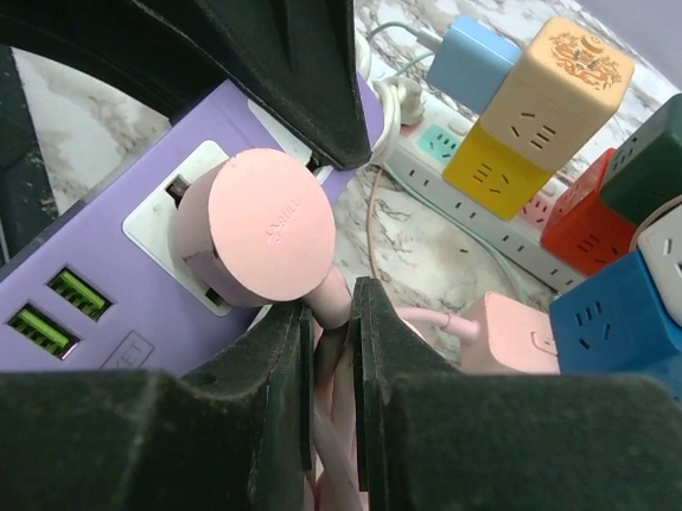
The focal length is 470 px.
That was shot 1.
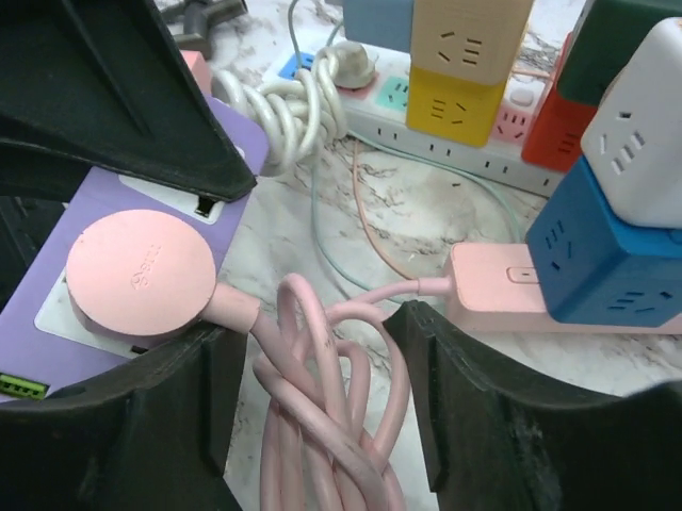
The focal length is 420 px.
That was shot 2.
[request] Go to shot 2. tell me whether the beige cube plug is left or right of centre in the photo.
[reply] Right
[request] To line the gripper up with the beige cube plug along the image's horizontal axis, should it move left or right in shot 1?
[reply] Right
